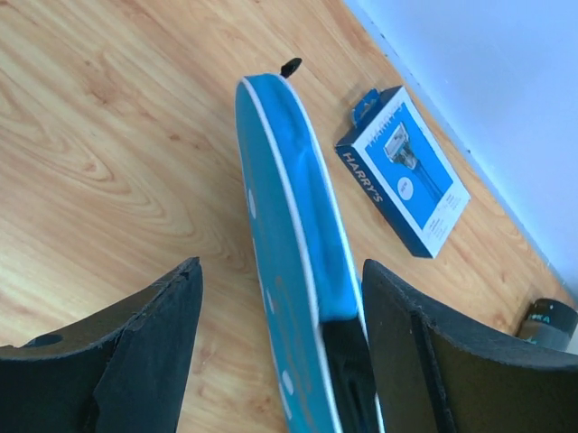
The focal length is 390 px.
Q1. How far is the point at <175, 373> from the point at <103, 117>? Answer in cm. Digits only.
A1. 28.2

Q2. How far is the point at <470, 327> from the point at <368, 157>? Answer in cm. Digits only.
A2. 36.6

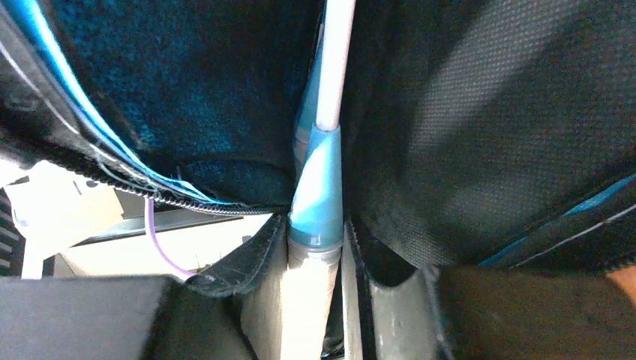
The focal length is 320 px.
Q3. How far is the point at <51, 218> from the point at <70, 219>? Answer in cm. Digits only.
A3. 6.5

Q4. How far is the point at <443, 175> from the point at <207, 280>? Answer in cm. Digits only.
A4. 8.2

